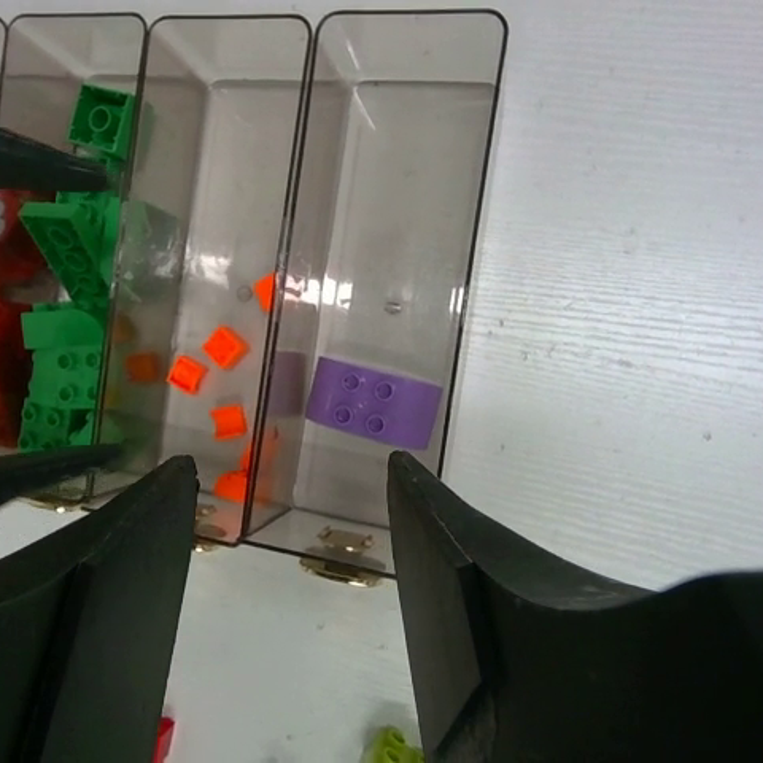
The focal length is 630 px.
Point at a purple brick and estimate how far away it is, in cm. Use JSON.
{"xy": [382, 406], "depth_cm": 28.9}
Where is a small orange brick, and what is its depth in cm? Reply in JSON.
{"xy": [226, 348], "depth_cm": 31.9}
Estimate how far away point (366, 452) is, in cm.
31.5
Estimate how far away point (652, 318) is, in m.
0.278
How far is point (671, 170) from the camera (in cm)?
27.5
